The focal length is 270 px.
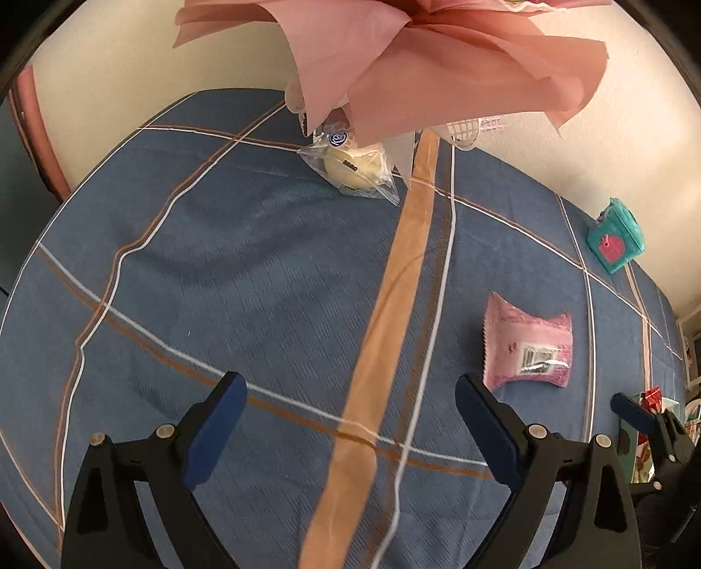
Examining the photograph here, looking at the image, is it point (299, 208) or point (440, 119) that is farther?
point (299, 208)

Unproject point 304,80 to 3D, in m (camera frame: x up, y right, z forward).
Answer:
(0.111, -0.023, 0.101)

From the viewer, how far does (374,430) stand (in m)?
0.139

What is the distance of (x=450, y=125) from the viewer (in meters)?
0.145

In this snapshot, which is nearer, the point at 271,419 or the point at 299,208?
the point at 271,419

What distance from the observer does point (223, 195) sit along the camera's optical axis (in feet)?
0.644

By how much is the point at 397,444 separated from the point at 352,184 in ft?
0.625

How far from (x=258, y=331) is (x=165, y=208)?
145 millimetres

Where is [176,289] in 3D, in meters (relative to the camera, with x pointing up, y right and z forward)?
(0.007, -0.116, 0.154)

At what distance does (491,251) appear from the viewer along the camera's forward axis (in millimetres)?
216

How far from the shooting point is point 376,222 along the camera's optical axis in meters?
0.205

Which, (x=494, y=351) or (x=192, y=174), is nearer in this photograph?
(x=494, y=351)

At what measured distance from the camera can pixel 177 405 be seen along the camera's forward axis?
4.89 inches

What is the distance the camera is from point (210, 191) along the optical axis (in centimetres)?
19.7

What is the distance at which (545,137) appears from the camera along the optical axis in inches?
10.15

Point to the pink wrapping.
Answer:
(438, 66)

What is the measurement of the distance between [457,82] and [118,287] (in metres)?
0.268

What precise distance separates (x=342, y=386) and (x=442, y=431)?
6.9 centimetres
